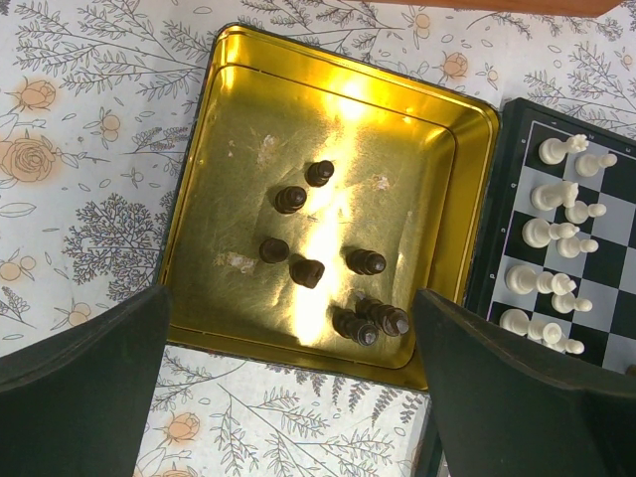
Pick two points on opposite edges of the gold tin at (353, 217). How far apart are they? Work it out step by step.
Physical size ≈ 17.8 cm
Endpoints: (182, 178), (472, 245)
Apparent size = √((472 - 182)² + (245 - 178)²) = 298 px
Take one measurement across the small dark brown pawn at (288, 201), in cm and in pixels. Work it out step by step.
Physical size ≈ 2.1 cm
Endpoints: (278, 211), (302, 188)
Apparent size = √((302 - 278)² + (211 - 188)²) = 33 px
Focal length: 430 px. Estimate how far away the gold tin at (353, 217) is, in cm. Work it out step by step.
Distance from the camera = focal length × physical size / apparent size = 430 × 17.8 / 298 = 25.7 cm
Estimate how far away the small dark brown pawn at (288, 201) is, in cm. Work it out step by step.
Distance from the camera = focal length × physical size / apparent size = 430 × 2.1 / 33 = 27.4 cm
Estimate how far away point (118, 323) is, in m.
0.105
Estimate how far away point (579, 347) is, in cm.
27.7
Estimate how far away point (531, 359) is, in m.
0.084
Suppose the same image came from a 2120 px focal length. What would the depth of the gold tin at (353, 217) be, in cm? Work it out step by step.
Distance from the camera = focal length × physical size / apparent size = 2120 × 17.8 / 298 = 126.6 cm
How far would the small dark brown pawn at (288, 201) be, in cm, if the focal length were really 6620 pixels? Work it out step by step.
Distance from the camera = focal length × physical size / apparent size = 6620 × 2.1 / 33 = 421.3 cm
